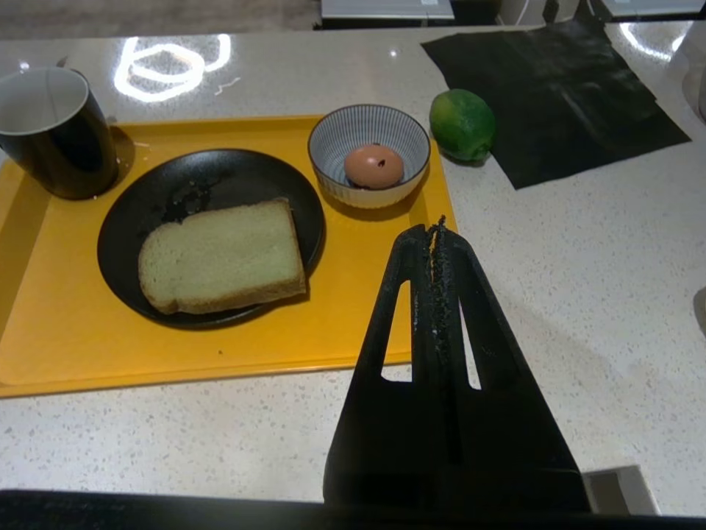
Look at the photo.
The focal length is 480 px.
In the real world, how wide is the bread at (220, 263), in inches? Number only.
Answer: 5.3
